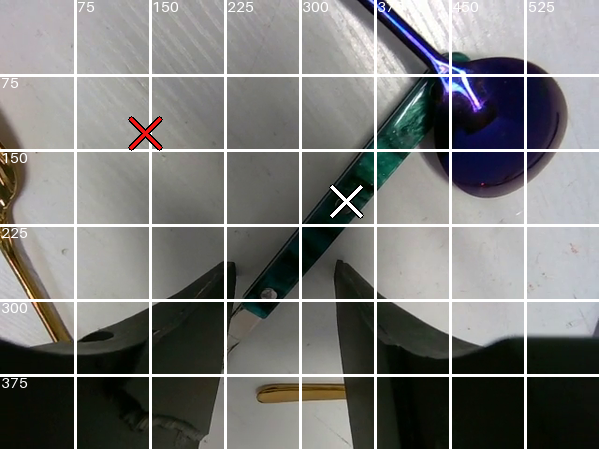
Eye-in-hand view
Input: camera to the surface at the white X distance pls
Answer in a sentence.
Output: The camera depth at the surface at the white X is 12.5 cm.
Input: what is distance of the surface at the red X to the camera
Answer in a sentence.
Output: Measured from the camera, the surface at the red X is 12.3 cm away.
